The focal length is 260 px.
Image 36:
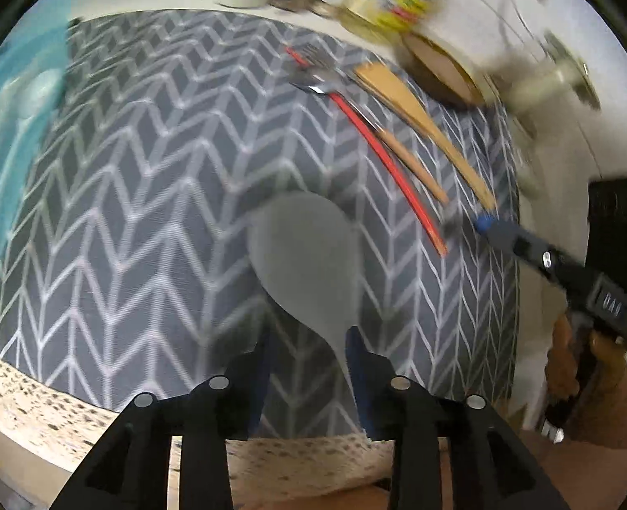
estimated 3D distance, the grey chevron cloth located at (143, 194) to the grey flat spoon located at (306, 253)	4.0 inches
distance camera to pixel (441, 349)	6.9 inches
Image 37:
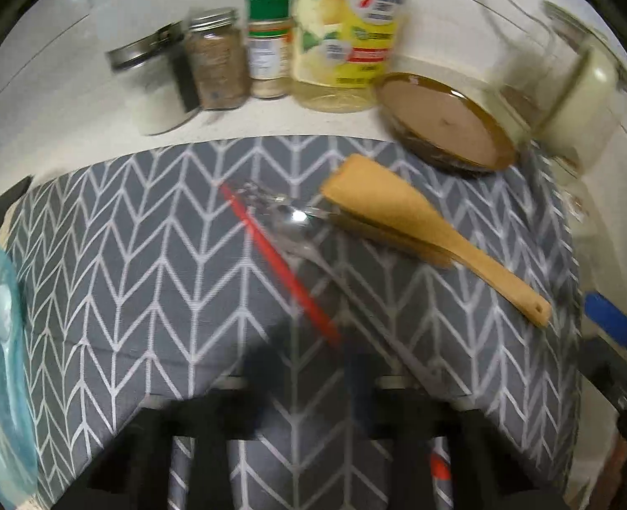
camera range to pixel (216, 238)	5.8 inches
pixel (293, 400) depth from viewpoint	4.5 inches
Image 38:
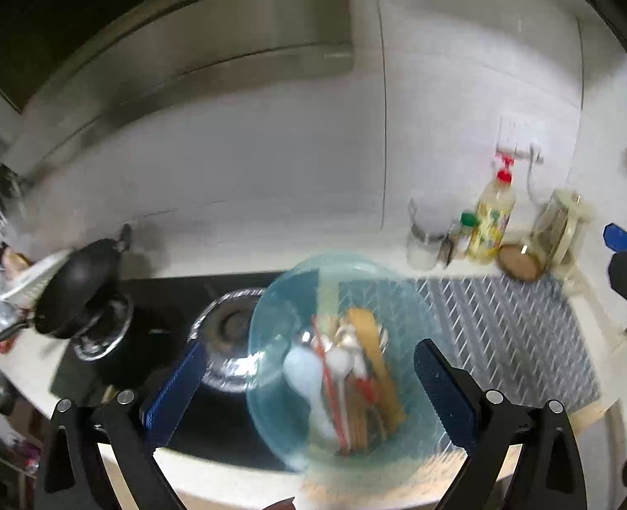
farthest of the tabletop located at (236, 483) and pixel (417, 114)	pixel (417, 114)
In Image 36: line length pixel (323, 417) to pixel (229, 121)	7.8 inches
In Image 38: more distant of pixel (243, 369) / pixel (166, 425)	pixel (243, 369)
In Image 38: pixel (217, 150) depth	18.7 inches
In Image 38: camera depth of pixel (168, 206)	22.0 inches
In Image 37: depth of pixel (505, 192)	7.4 inches
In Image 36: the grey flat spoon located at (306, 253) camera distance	5.9 inches
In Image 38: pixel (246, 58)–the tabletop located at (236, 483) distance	27.1 inches
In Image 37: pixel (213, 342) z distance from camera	4.8 inches
